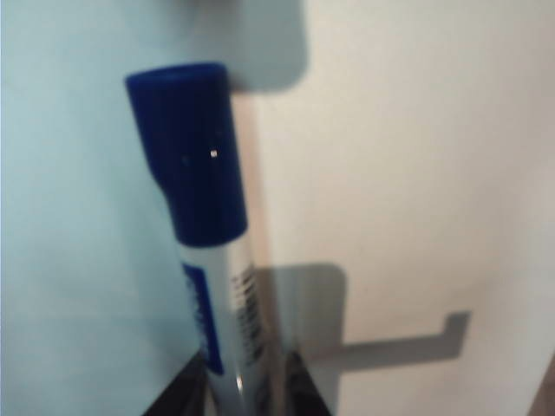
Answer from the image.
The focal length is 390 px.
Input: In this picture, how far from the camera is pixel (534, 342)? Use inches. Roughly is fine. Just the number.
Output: 5
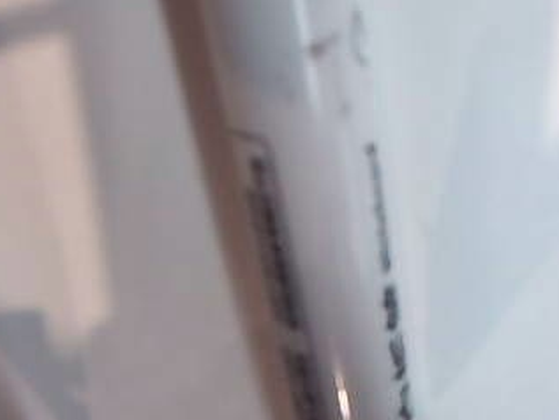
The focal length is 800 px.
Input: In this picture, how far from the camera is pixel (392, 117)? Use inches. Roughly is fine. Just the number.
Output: 4
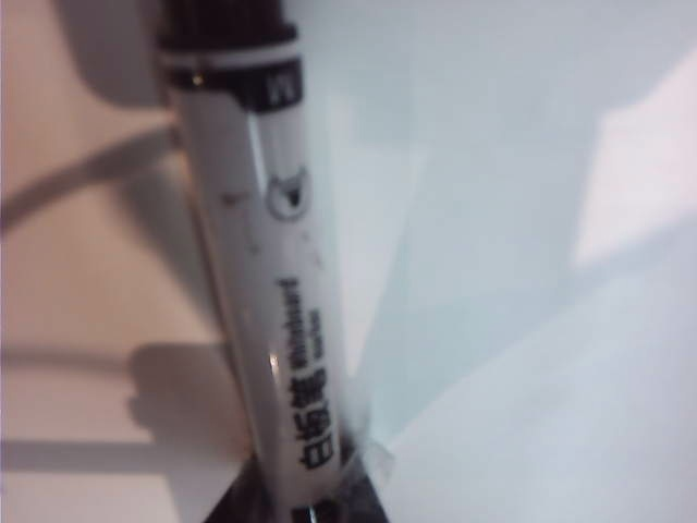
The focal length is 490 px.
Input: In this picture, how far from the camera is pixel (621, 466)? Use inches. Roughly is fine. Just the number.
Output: 4
